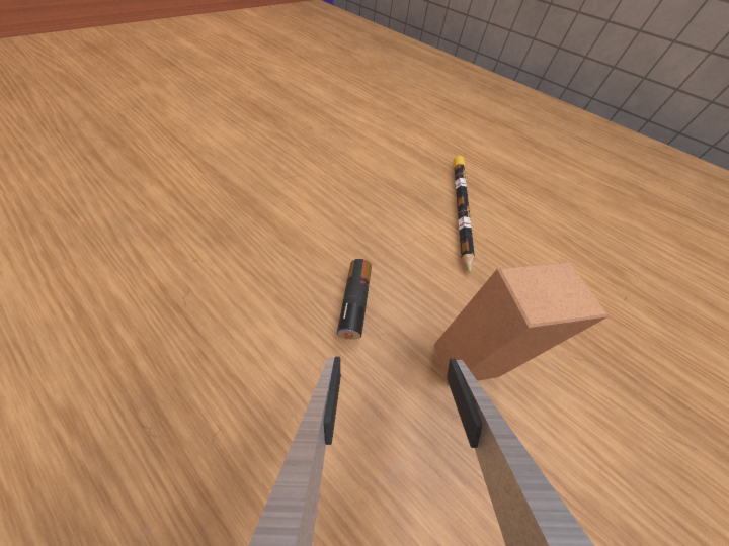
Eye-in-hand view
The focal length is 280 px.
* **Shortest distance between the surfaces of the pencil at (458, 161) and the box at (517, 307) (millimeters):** 47
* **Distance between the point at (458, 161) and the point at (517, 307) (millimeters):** 212
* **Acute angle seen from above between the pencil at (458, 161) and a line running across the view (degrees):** 82
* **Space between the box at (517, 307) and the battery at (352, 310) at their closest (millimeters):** 43
